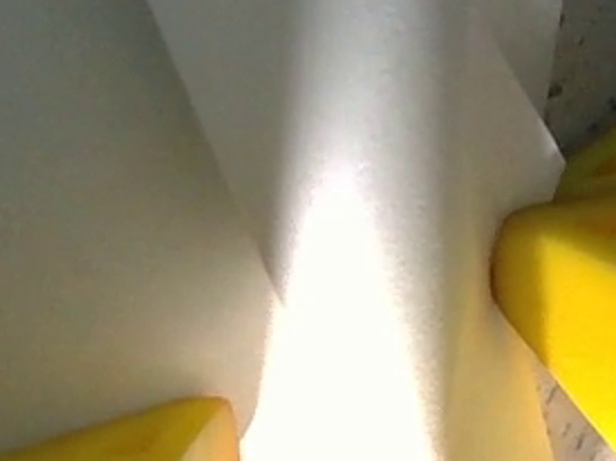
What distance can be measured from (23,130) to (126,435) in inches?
1.23

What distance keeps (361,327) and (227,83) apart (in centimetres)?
3.4

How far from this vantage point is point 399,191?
91 mm

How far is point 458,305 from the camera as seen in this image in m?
0.10

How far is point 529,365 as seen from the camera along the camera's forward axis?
0.424 feet

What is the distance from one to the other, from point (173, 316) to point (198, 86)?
0.91 inches

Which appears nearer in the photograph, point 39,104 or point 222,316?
point 39,104

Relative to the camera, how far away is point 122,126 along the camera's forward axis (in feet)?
0.25

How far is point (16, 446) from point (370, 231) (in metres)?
0.04

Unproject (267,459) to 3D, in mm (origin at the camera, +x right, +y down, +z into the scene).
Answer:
(-4, 26, 105)

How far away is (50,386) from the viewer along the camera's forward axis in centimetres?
8.3

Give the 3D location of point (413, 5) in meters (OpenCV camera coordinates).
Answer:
(0.010, -0.022, 0.085)

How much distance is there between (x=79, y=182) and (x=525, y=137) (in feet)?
0.18

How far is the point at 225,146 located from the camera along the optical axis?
0.08m

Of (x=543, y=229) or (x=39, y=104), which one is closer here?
(x=39, y=104)

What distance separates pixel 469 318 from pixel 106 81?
0.06 metres

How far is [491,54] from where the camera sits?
3.71 inches

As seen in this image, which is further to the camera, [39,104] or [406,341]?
[406,341]

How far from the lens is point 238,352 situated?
9.5 cm

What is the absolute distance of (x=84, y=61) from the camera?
0.233ft

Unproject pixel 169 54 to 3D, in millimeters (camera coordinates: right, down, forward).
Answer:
(-12, -15, 75)
